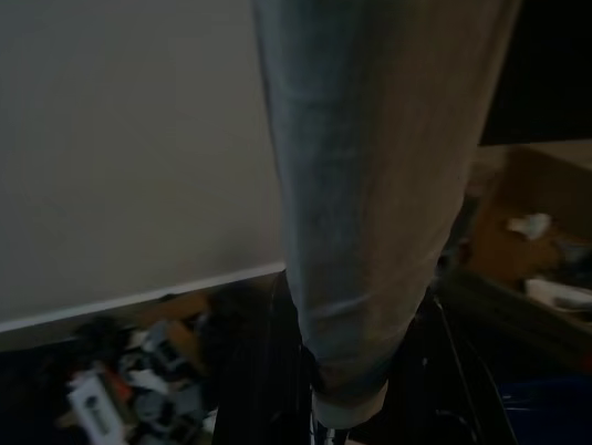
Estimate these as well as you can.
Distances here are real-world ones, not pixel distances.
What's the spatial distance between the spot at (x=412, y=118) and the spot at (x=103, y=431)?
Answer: about 101.2 cm
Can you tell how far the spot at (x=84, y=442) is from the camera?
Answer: about 90.3 cm
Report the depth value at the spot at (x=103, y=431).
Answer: about 89.7 cm
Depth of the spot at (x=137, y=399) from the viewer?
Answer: about 96.0 cm
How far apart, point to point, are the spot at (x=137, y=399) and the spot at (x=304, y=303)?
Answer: about 102.0 cm
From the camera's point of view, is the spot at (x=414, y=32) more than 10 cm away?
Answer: nope
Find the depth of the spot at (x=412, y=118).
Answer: about 7.0 cm
